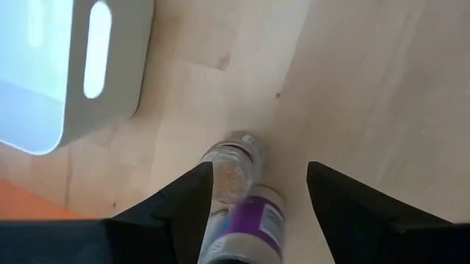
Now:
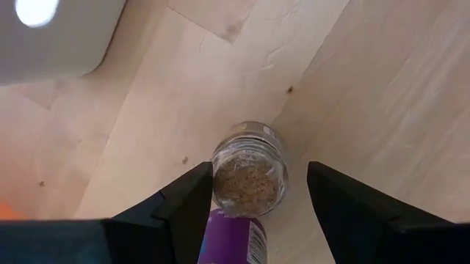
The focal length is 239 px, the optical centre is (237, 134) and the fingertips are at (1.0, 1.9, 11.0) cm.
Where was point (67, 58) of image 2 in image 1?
[115, 110]
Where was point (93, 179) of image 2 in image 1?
[147, 193]
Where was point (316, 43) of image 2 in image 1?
[288, 55]
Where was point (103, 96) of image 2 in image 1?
[144, 129]
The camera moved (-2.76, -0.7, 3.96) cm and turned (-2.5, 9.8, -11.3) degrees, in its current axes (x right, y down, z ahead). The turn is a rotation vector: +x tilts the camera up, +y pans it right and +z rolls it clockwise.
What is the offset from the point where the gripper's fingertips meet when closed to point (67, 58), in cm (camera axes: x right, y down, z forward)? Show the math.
In image 1: (115, 110)
Lens distortion: small
Without the rotation = (115, 110) rotated by (2.5, -9.8, 11.3) degrees = (66, 66)
Parallax in y = 66 - 58 = 8 px, too small to triangulate
Depth ≈ 12.4 cm
Right of the camera = (x - centre x) · depth / focal length = (67 - 237) · 12.4 / 239 = -8.8 cm
Down from the camera = (y - centre y) · depth / focal length = (58 - 134) · 12.4 / 239 = -3.9 cm
From the fingertips = (right, down, depth) - fingertips = (-8.8, -3.9, 12.4) - (1.0, 1.9, 11.0) = (-9.8, -5.8, 1.4) cm
Between the fingers? no
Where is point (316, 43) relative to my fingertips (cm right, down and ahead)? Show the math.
In image 1: (288, 55)
Lens distortion: small
Without the rotation = (288, 55) rotated by (2.5, -9.8, 11.3) degrees = (262, 53)
Parallax in x = 262 - 316 = -54 px
Pixels from centre = 262 - 237 = 25 px
Depth = (focal length · move right - pixels from centre · move ahead) / parallax = (239 · (-2.76) - 25 · 3.96) / (-54) = (-659.64 - 99) / (-54) = -758.64 / (-54) = 14.0 cm
Right of the camera = (x - centre x) · depth / focal length = (316 - 237) · 14.0 / 239 = 4.6 cm
Down from the camera = (y - centre y) · depth / focal length = (43 - 134) · 14.0 / 239 = -5.3 cm
From the fingertips = (right, down, depth) - fingertips = (4.6, -5.3, 14.0) - (1.0, 1.9, 11.0) = (3.6, -7.2, 3.0) cm
Between the fingers? no
